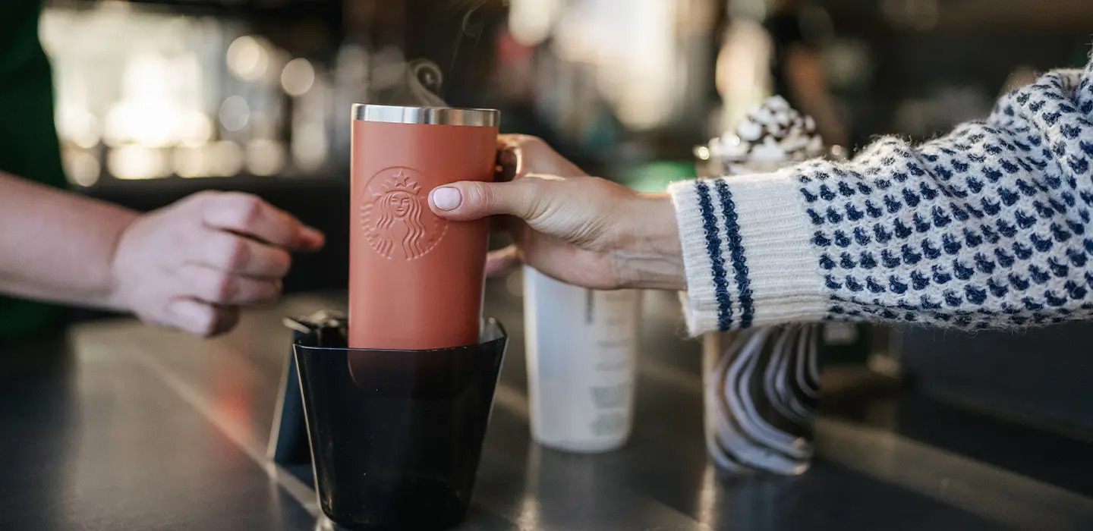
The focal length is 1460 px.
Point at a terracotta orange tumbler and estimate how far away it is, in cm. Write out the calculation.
Position in the image: (407, 234)
Edges: (410, 347), (423, 107)
Size in the image = sqrt((423 - 410)**2 + (347 - 107)**2) = 240 px
Real size ~ 13.7 cm
Depth = focal length * real size / size in the image = 1460 * 13.7 / 240 = 83.3 cm
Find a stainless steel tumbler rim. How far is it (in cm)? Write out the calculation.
Position in the image: (426, 114)
Edges: (353, 111), (499, 118)
Size in the image = sqrt((499 - 353)**2 + (118 - 111)**2) = 146 px
Real size ~ 8.2 cm
Depth = focal length * real size / size in the image = 1460 * 8.2 / 146 = 82.0 cm
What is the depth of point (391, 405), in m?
0.823
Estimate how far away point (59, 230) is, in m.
1.087
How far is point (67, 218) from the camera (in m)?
1.087
